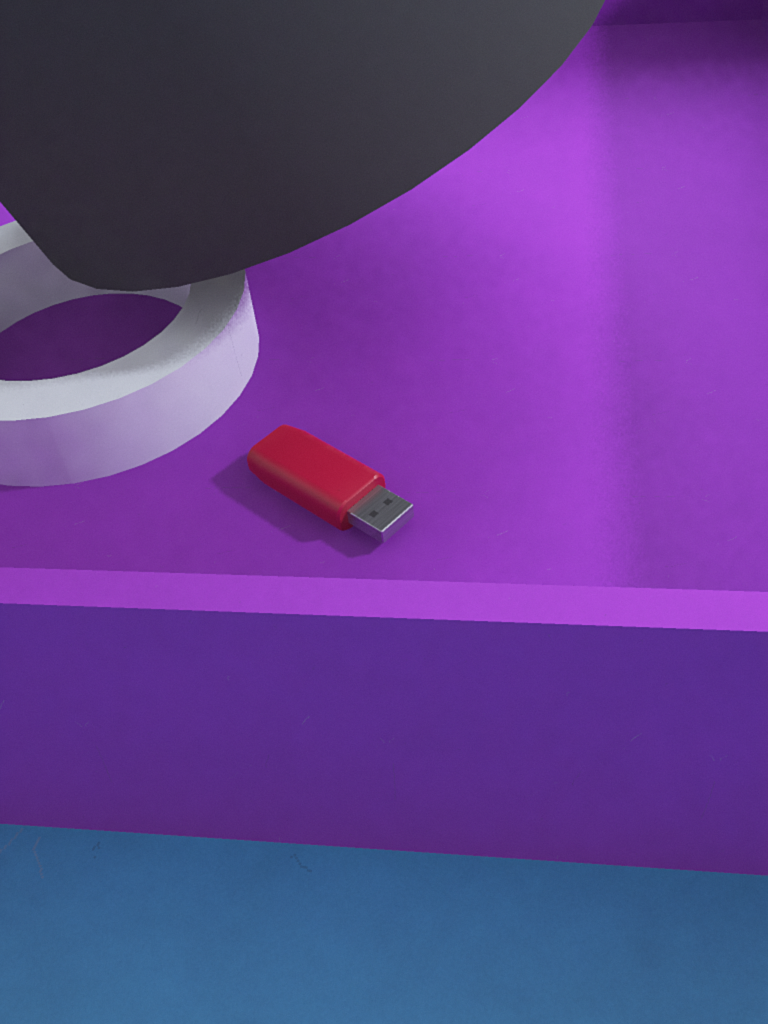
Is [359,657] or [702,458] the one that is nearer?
[359,657]

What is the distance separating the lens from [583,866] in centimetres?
21.1

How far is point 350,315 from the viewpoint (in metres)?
0.341

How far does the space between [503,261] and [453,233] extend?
25mm

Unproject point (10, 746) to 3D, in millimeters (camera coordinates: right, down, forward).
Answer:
(-71, 44, 205)

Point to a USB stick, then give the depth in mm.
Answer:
(328,483), 274 mm

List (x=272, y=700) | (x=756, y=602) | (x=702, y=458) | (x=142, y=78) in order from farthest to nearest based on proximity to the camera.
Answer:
(x=702, y=458) → (x=142, y=78) → (x=272, y=700) → (x=756, y=602)

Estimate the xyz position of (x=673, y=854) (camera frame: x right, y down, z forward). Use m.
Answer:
(0.055, 0.065, 0.205)

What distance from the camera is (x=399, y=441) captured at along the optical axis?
0.977 feet

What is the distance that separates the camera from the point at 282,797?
8.14 inches

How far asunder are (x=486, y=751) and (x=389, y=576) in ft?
0.272

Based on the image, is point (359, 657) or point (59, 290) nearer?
point (359, 657)

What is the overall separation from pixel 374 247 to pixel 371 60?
0.129m

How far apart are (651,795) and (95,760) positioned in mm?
103

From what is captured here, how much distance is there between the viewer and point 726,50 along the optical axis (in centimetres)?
45.0

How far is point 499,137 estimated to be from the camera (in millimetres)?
414

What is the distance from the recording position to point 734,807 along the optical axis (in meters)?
0.191

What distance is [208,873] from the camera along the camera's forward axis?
0.217 meters
